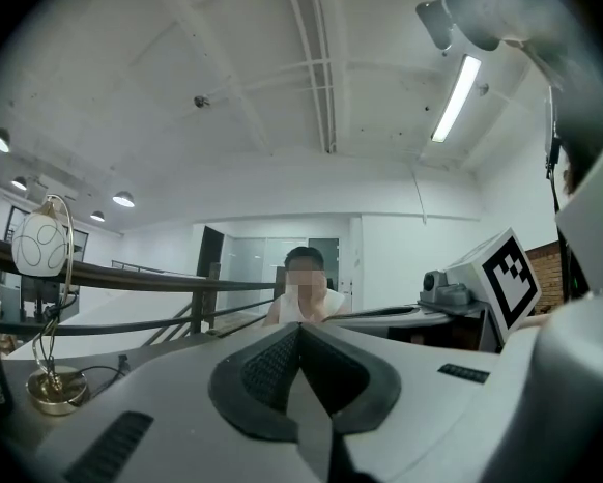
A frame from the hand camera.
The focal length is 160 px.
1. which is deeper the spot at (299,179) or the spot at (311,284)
The spot at (299,179)
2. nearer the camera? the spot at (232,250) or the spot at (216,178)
The spot at (216,178)
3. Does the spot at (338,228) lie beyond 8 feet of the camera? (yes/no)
Yes
